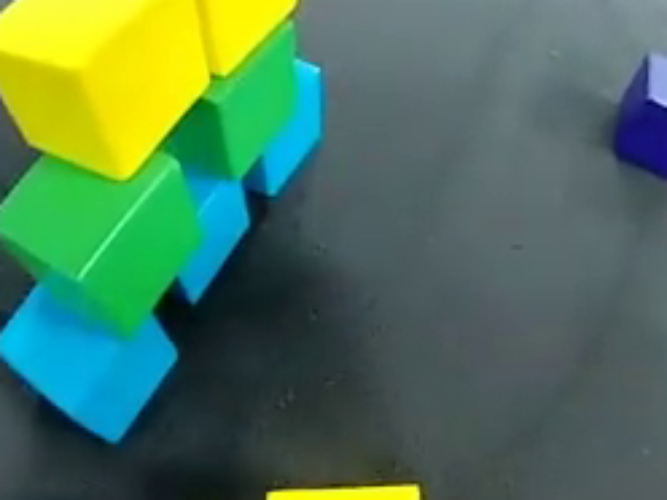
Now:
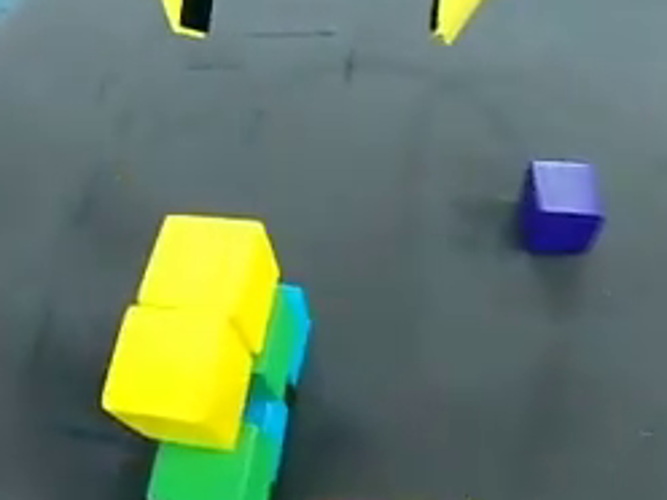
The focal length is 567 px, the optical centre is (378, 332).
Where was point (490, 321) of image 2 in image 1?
[550, 208]
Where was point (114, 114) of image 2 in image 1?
out of view
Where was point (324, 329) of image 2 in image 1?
[337, 155]
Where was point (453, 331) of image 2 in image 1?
[499, 203]
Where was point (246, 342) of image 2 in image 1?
[206, 36]
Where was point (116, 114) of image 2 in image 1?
out of view
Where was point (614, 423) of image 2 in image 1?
out of view
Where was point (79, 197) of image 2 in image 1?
out of view
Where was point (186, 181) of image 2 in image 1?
out of view
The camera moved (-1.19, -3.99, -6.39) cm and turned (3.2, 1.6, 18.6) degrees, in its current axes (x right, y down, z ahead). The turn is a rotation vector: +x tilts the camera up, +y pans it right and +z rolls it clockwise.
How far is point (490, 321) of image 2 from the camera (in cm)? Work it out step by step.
Match in image 1: (550, 208)
Lens distortion: too large to triangulate
Depth by eye ≈ 24.0 cm
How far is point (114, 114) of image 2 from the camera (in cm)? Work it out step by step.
Match in image 1: out of view, so can't triangulate
Depth by eye ≈ 30.6 cm
